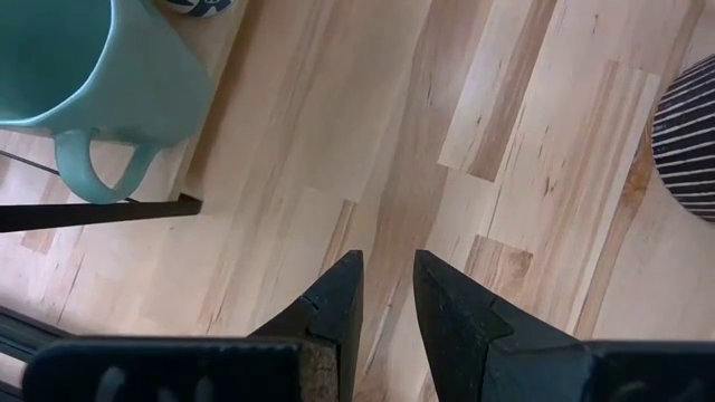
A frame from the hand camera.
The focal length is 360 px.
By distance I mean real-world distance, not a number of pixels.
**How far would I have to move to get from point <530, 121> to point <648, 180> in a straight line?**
My estimate is 9.4 centimetres.

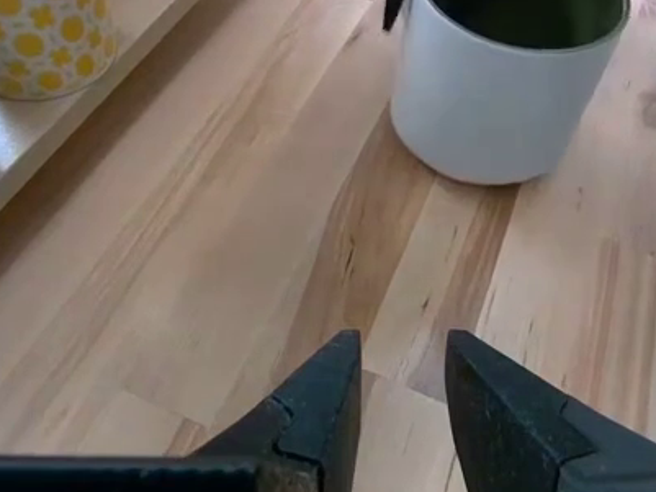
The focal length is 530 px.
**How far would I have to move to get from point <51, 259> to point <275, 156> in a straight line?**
My estimate is 12.2 centimetres.

